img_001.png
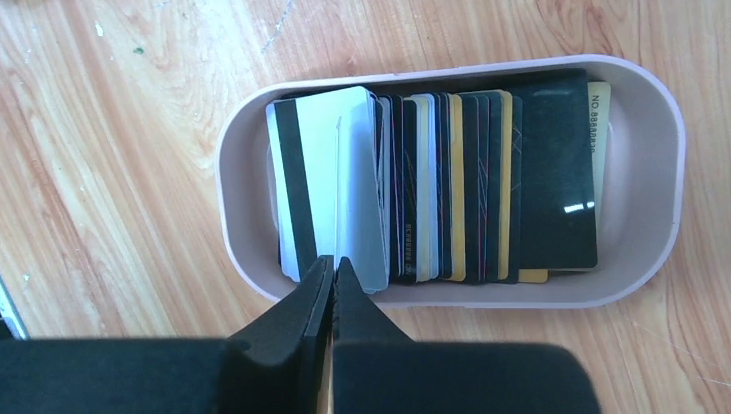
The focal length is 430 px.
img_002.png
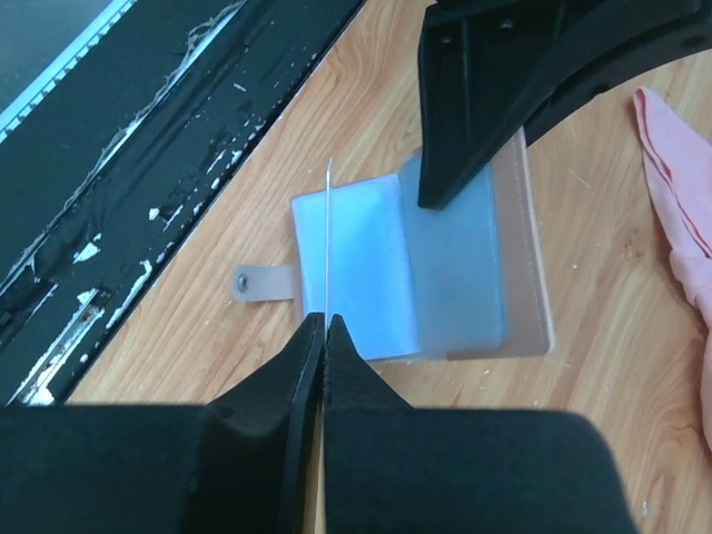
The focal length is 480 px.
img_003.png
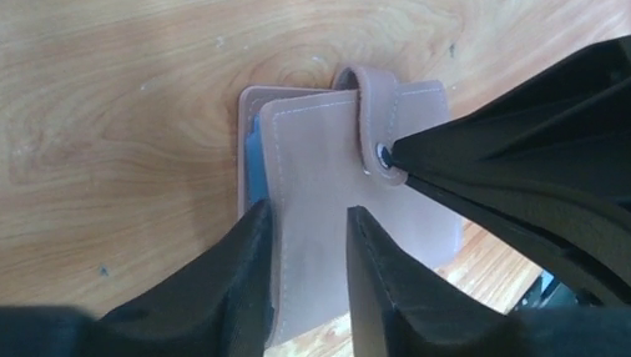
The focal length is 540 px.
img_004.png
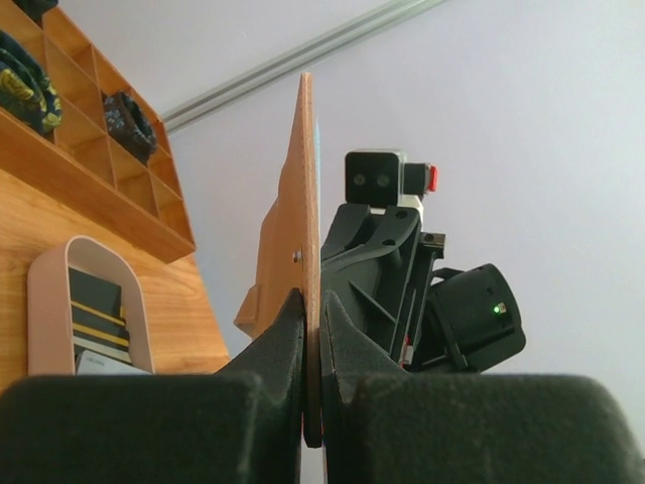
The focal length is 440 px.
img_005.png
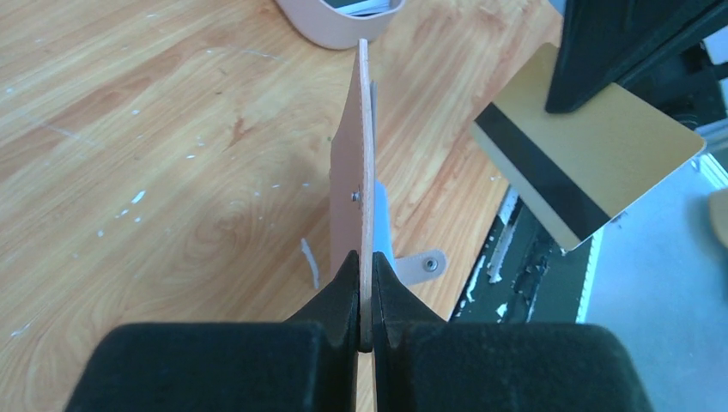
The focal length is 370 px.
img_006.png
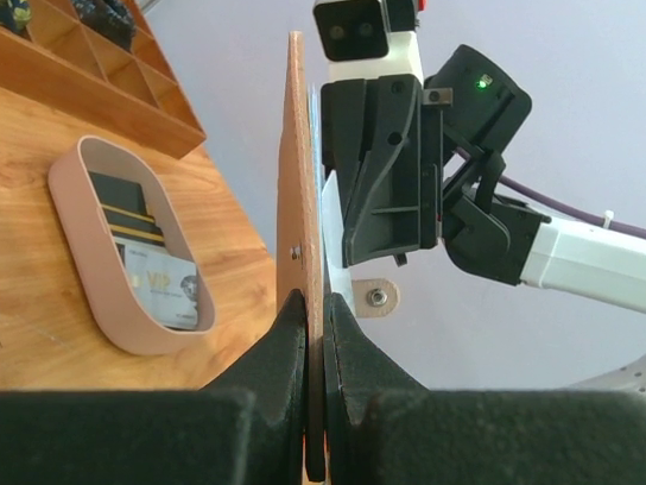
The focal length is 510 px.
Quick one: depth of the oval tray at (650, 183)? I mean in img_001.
18.4 cm.
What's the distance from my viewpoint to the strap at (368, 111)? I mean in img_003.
17.8 cm.
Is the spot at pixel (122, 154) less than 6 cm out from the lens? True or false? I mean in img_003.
False.
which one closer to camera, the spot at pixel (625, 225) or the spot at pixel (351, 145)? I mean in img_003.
The spot at pixel (625, 225).
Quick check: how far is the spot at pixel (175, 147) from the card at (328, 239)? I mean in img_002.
12.7 cm.
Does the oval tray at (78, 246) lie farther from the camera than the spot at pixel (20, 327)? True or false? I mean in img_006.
True.
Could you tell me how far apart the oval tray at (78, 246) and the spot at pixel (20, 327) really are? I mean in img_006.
8.2 cm.
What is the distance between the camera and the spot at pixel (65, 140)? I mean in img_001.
24.5 cm.
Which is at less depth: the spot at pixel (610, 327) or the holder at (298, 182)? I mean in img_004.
The holder at (298, 182).
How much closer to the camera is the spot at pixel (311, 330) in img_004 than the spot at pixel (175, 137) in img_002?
19.6 cm.
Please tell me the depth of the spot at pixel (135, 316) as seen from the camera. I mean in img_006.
35.7 cm.
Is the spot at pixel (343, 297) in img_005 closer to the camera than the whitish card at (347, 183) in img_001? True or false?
True.
